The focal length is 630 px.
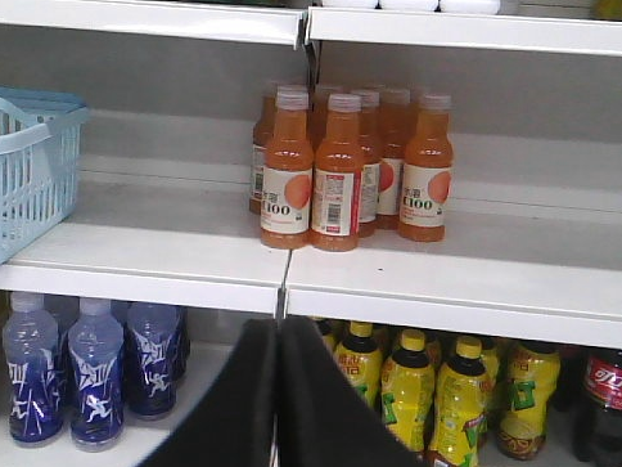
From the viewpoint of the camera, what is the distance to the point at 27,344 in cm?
82.4

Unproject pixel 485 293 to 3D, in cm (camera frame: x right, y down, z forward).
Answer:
(19.5, 6.8, 73.4)

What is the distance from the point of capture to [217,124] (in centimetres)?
100.8

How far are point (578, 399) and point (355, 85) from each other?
22.04 inches

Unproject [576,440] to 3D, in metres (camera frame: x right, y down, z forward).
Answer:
(0.374, 0.292, 0.941)

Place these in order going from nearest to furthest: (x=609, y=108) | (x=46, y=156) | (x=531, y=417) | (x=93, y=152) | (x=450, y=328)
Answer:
(x=450, y=328) → (x=46, y=156) → (x=531, y=417) → (x=609, y=108) → (x=93, y=152)

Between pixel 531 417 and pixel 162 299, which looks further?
pixel 531 417

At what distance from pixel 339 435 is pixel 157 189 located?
97.5cm

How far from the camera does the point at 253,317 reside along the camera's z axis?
1117 millimetres

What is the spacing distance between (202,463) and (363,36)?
57.7 centimetres

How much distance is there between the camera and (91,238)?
0.805 m

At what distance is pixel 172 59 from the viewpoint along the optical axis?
97.7cm

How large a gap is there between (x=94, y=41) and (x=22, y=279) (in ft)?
1.428

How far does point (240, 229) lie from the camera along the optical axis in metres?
0.874

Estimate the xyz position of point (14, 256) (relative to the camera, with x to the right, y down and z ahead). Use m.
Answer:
(-0.344, 0.027, 0.727)

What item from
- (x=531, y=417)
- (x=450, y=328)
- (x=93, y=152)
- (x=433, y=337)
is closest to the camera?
(x=450, y=328)

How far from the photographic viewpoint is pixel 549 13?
917 millimetres

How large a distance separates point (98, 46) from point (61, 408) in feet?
1.784

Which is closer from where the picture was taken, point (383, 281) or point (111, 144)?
point (383, 281)

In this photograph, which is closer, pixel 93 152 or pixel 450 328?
pixel 450 328

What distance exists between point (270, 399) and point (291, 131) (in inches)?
27.72

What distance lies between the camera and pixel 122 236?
817 millimetres

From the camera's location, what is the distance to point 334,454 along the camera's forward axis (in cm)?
7.5
